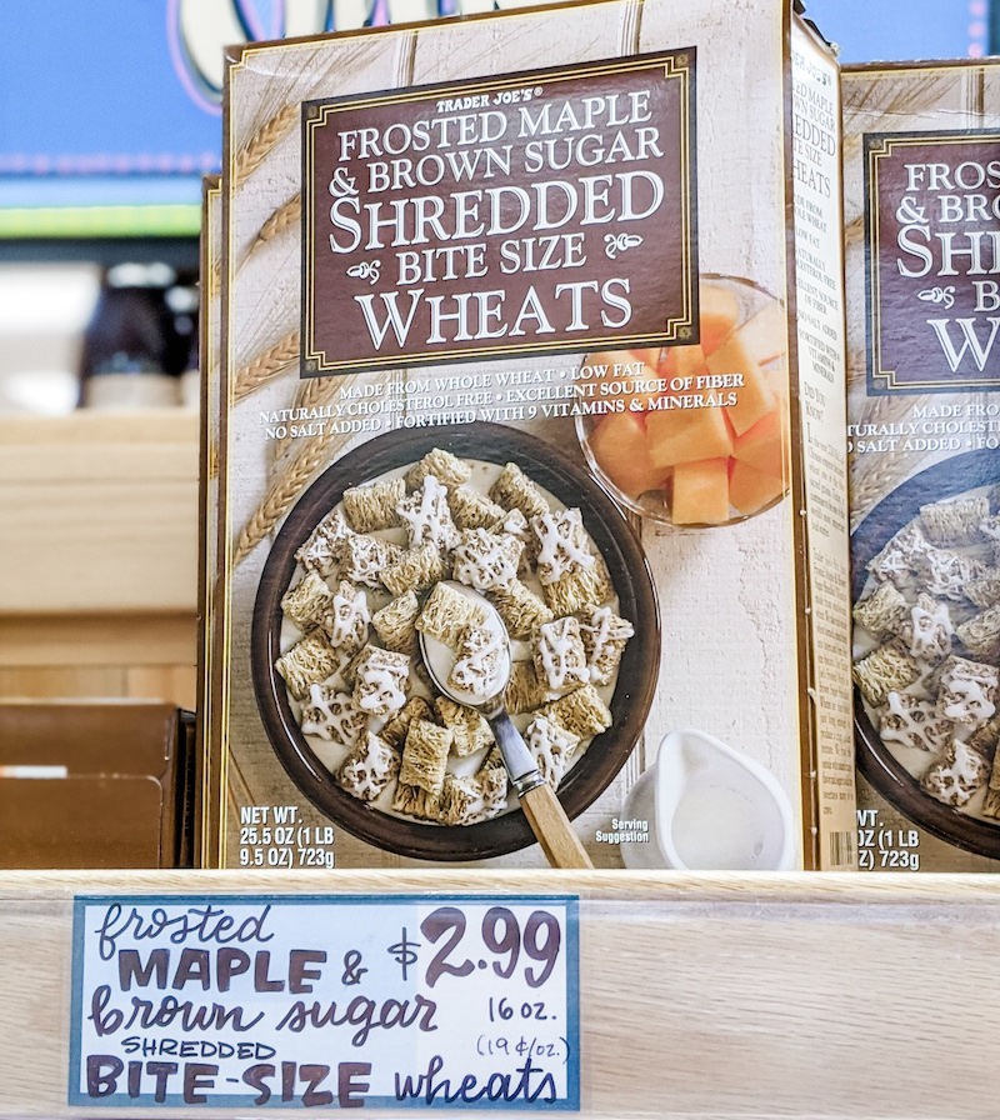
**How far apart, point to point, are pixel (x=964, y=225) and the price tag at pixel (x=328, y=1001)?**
15 in

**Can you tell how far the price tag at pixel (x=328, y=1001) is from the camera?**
26 in

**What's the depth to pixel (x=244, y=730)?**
31 in

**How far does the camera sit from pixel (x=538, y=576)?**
30 in

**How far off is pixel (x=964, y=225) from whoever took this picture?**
31 in

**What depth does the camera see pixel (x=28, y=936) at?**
27 in

